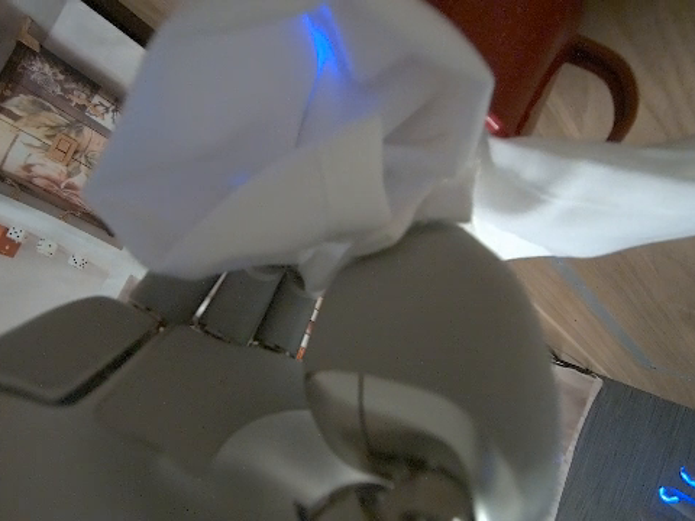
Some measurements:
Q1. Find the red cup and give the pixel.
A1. (535, 58)

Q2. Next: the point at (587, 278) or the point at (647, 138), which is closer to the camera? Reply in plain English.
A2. In this photo, of the point at (587, 278) and the point at (647, 138), the one closer to the camera is the point at (647, 138).

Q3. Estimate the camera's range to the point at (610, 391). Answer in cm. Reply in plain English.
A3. The depth of the point at (610, 391) is 168.6 cm.

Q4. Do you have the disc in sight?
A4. no

